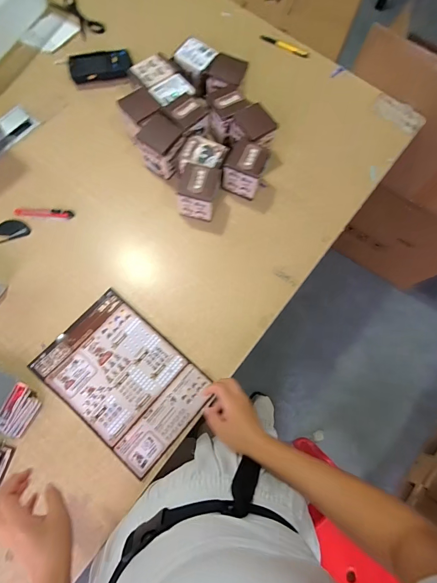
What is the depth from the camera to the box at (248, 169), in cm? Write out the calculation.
Edge pixels: (253, 142), (234, 194)
Real size parallel to the image plane: about 11.8 cm
Apparent size = sqrt((253 - 234)^2 + (194 - 142)^2) = 55 px
Focal length: about 310 px
Depth = focal length * real size / apparent size = 310 * 11.8 / 55 = 66.5 cm
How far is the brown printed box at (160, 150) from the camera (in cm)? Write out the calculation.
Edge pixels: (135, 137), (174, 168)
Real size parallel to the image plane: about 10.9 cm
Apparent size = sqrt((174 - 135)^2 + (168 - 137)^2) = 50 px
Depth = focal length * real size / apparent size = 310 * 10.9 / 50 = 67.6 cm
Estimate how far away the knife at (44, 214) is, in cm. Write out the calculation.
Edge pixels: (13, 211), (75, 215)
Real size parallel to the image plane: about 13.2 cm
Apparent size = sqrt((75 - 13)^2 + (215 - 211)^2) = 62 px
Depth = focal length * real size / apparent size = 310 * 13.2 / 62 = 66.0 cm
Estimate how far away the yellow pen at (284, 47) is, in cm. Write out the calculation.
Edge pixels: (261, 35), (308, 56)
Real size parallel to the image plane: about 13.8 cm
Apparent size = sqrt((308 - 261)^2 + (56 - 35)^2) = 51 px
Depth = focal length * real size / apparent size = 310 * 13.8 / 51 = 83.9 cm
